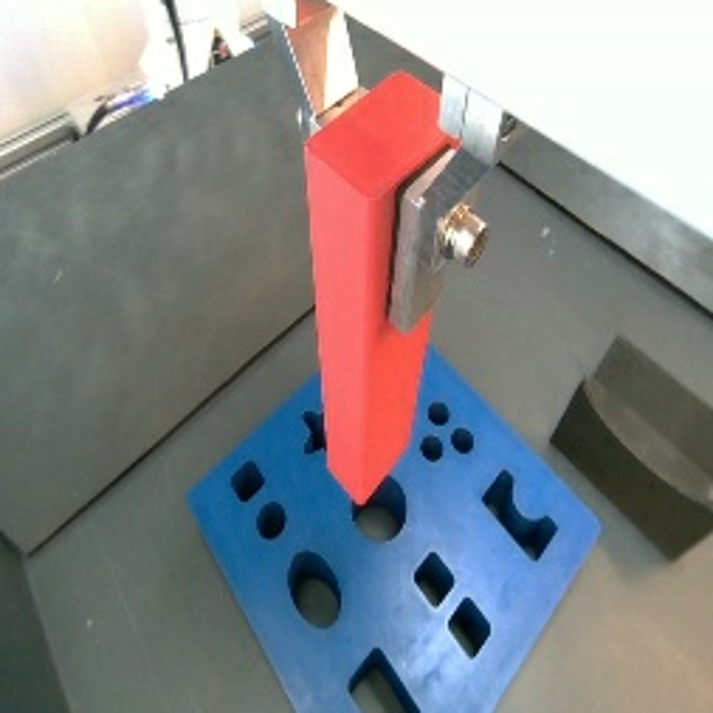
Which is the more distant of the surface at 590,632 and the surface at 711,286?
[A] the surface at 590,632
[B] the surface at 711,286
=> B
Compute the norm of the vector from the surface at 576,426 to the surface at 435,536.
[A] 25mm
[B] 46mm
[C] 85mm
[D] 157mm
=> D
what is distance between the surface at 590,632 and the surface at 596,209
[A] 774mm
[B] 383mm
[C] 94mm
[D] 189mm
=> B
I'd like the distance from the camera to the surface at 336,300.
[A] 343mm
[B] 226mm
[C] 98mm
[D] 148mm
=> D
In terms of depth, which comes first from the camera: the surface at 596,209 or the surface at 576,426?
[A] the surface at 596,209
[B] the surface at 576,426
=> B
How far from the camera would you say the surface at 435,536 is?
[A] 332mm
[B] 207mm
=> A
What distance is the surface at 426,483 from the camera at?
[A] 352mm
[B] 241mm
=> A
